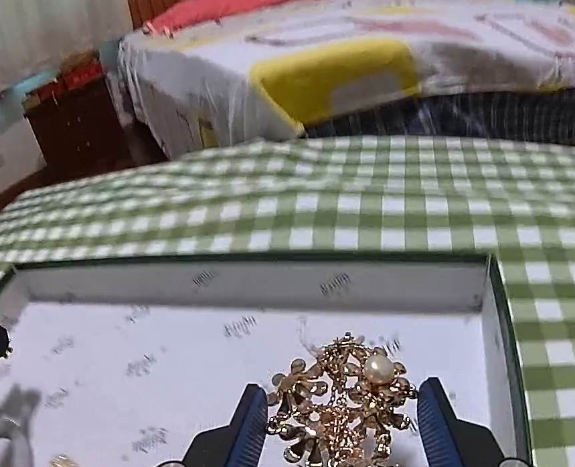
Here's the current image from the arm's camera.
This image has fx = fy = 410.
(1) Give a pixel on a shallow dark-green tray, and its distance along the optical axis in cm.
Solution: x=511, y=370, 12.5cm
(2) Find the distance between point x=476, y=2 and the camera.
Solution: 103.2cm
(3) Compute the depth of point x=235, y=344 in camera coordinates.
Solution: 20.3cm
